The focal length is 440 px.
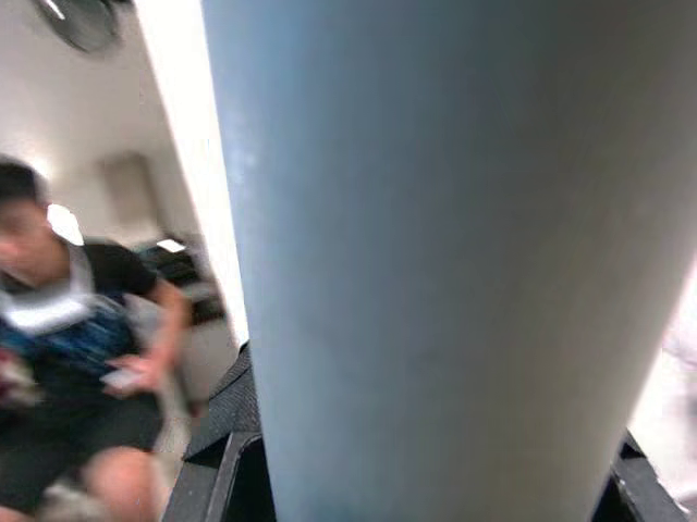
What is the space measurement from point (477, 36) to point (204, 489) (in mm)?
66

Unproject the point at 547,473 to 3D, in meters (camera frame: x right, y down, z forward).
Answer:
(0.025, 0.028, 0.055)

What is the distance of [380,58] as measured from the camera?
0.038 metres

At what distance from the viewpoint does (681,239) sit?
0.044 meters

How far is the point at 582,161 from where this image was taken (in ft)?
0.128

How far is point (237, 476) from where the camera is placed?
6.3cm

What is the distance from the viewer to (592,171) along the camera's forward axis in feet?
0.129

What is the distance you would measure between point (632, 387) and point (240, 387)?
0.060 m

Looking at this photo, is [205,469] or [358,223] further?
[205,469]

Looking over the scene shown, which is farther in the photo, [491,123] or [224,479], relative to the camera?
[224,479]

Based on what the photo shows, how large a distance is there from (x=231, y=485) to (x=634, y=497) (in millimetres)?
57

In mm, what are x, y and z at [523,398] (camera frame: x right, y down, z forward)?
(19, 16, 49)

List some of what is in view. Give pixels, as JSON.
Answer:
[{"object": "seated person", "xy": [65, 358]}]

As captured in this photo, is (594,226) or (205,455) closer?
(594,226)

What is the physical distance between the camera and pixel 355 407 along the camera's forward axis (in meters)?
0.052

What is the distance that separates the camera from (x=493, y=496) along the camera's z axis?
5.7 centimetres

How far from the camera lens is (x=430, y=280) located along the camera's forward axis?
4.4 cm
